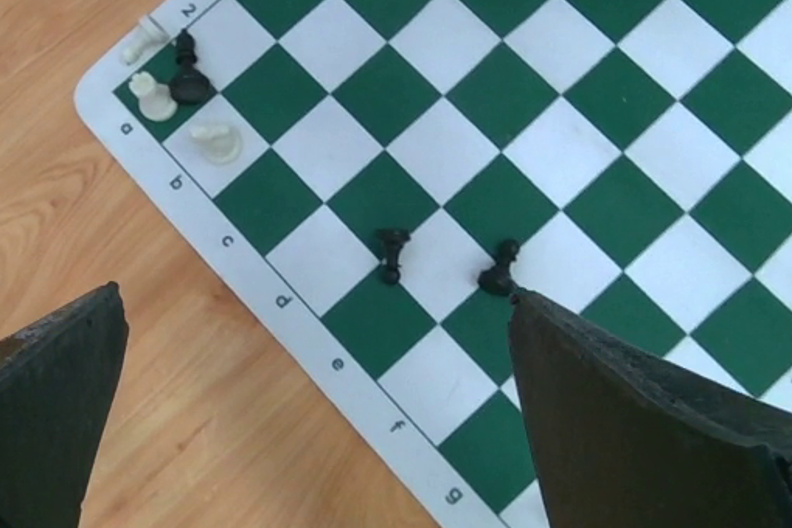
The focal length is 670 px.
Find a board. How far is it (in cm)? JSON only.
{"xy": [642, 87], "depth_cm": 30.2}
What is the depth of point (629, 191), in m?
0.294
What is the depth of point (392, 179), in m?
0.305
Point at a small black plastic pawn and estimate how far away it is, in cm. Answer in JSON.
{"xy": [395, 238], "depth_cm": 29.4}
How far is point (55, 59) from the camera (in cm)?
33.2
